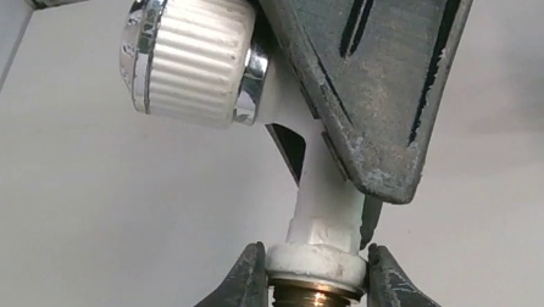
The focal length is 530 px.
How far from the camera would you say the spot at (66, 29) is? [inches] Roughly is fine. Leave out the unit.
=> 31
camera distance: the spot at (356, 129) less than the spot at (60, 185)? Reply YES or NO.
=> YES
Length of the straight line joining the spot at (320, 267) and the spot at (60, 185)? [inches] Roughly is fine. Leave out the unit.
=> 22
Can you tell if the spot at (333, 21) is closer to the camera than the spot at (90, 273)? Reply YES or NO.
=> YES
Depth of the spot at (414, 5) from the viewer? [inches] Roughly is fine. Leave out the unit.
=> 5
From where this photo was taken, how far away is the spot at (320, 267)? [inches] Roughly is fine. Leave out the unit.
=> 5
